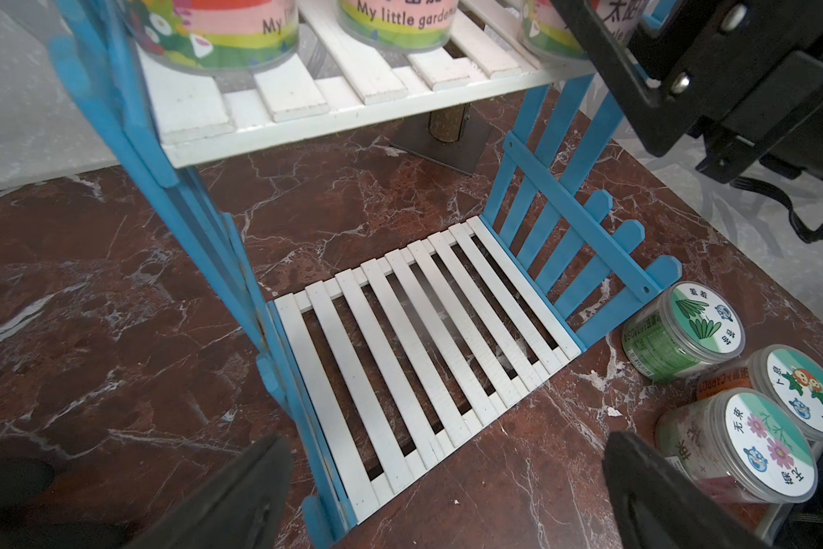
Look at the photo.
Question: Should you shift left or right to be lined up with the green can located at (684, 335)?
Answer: Right

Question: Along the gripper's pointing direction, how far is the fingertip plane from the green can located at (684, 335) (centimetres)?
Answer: About 20.3 centimetres

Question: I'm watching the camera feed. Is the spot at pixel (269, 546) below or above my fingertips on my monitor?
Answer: Below

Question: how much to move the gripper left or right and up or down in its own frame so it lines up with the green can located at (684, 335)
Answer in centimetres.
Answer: Right: 24.1 centimetres, down: 12.2 centimetres

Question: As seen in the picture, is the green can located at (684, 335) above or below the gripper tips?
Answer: Above

